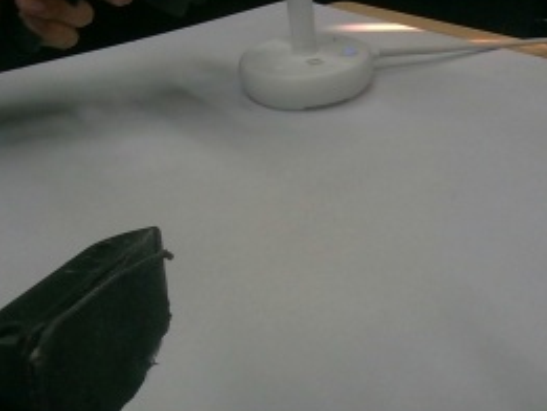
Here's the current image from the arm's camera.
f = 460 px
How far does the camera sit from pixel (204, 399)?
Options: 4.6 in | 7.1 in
7.1 in

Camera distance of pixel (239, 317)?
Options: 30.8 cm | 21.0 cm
21.0 cm

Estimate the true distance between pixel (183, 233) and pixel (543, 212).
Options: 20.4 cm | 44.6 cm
20.4 cm

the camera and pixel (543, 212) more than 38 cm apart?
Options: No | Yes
No

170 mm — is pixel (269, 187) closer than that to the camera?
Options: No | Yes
No

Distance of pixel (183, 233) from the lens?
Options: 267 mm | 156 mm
267 mm

